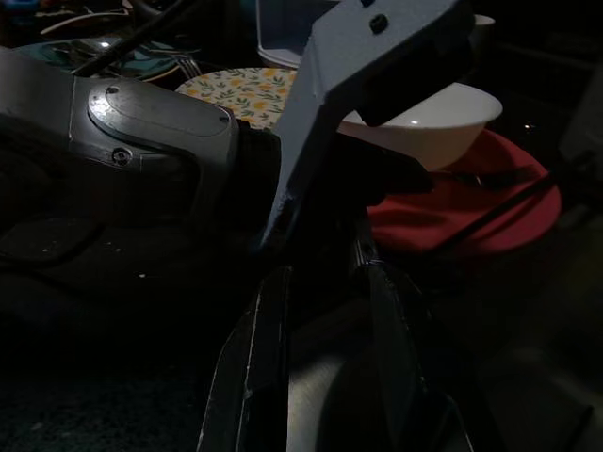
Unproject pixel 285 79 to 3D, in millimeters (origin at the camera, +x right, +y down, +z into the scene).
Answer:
(-17, -149, 420)

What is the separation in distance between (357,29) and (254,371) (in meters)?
0.11

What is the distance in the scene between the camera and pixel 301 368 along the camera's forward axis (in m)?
0.20

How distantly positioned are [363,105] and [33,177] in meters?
0.12

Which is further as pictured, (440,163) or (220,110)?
(440,163)

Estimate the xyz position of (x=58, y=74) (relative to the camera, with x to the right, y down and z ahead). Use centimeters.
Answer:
(-9.3, -5.4, 14.7)

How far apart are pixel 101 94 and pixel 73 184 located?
3.7 centimetres

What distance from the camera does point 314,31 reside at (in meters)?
0.14

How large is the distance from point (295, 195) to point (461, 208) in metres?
0.17

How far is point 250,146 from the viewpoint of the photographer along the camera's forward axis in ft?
0.54

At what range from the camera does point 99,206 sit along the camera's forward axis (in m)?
0.15

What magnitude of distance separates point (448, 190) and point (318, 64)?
20.1cm

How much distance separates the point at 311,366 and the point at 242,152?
11.6 cm

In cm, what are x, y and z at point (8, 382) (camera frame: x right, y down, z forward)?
(-11.9, 6.9, 15.4)

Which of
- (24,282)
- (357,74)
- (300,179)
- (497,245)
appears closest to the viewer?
(357,74)

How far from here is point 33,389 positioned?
0.15m

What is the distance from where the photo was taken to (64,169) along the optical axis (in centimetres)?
14.3

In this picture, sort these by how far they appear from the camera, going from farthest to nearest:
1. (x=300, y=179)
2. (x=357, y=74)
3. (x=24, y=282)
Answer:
(x=24, y=282), (x=300, y=179), (x=357, y=74)

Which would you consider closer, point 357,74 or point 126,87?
point 357,74

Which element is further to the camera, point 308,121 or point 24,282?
point 24,282

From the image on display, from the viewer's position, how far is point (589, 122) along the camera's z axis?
322 millimetres

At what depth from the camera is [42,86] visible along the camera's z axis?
5.56 inches

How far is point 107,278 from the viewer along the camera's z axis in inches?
8.02
